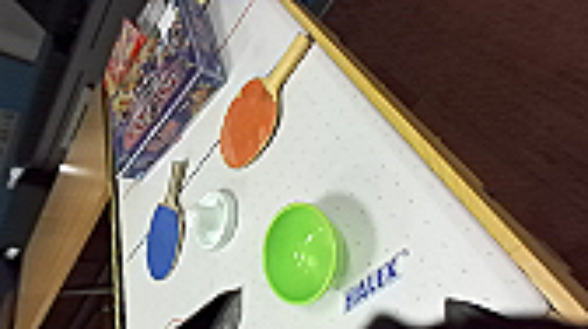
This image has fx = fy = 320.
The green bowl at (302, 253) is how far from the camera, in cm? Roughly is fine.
40 centimetres.
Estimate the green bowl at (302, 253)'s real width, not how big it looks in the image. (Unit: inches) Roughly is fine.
3 inches.
